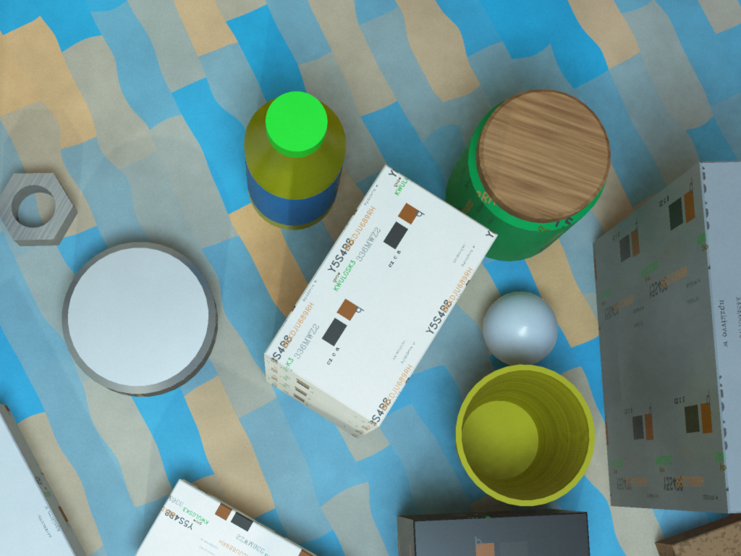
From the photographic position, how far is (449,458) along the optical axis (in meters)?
0.801

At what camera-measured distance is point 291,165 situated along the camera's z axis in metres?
0.693

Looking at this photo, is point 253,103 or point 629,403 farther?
point 253,103

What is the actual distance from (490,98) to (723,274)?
26.2 cm

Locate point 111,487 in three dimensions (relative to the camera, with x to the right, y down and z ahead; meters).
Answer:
(-0.147, 0.119, 0.786)

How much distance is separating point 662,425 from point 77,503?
1.078ft

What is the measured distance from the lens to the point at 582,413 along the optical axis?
725mm

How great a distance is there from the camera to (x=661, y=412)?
69.2 centimetres

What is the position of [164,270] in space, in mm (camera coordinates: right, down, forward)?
(-114, -4, 771)

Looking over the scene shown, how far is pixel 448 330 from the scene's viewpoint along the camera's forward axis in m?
0.812

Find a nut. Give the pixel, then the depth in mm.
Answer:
(28, 187), 791 mm

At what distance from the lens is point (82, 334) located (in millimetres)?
762

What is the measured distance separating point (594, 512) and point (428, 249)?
0.240 meters

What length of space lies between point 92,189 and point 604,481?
1.127 feet

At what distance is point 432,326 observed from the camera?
63.9cm

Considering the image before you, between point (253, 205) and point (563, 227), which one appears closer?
point (563, 227)

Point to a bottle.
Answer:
[294,160]

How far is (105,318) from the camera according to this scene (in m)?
0.764

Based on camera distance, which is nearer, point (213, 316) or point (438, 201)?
point (438, 201)
